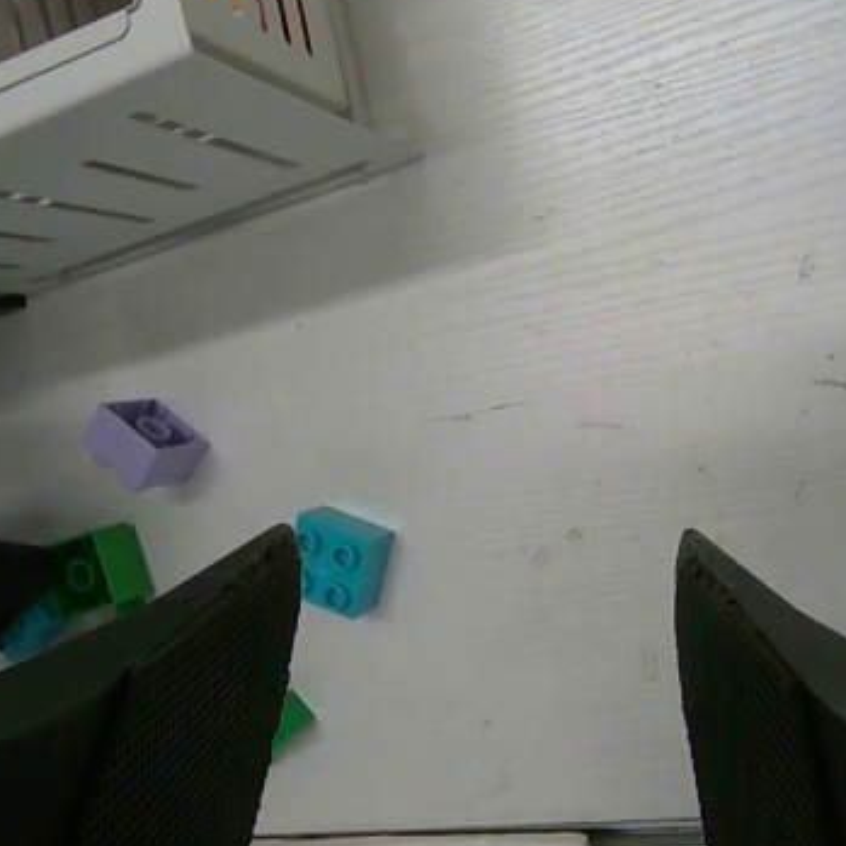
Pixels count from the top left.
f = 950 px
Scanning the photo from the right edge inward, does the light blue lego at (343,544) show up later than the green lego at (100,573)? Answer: no
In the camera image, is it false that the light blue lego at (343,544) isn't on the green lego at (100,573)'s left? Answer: no
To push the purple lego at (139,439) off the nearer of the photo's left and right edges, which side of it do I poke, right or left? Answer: right
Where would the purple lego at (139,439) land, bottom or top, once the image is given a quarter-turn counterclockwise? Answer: bottom
